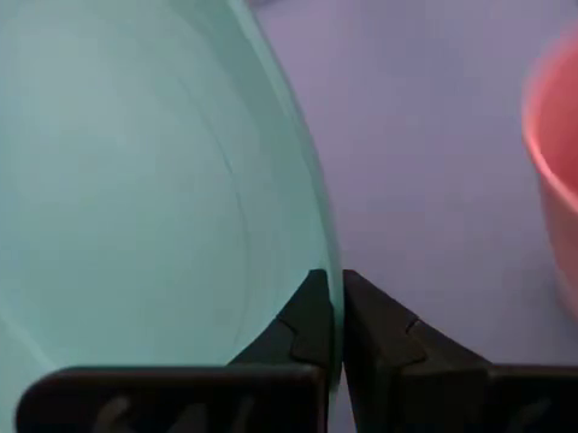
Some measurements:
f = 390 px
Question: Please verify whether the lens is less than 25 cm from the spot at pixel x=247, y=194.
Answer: Yes.

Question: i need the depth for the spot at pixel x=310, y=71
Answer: 33.0 cm.

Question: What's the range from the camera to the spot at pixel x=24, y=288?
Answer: 16.0 cm.

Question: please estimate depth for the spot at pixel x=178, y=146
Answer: 12.1 cm.

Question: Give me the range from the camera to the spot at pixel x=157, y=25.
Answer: 11.1 cm.

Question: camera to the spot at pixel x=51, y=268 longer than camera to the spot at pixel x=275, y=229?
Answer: Yes.

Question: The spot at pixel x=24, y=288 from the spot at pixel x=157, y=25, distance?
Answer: 12.1 cm.

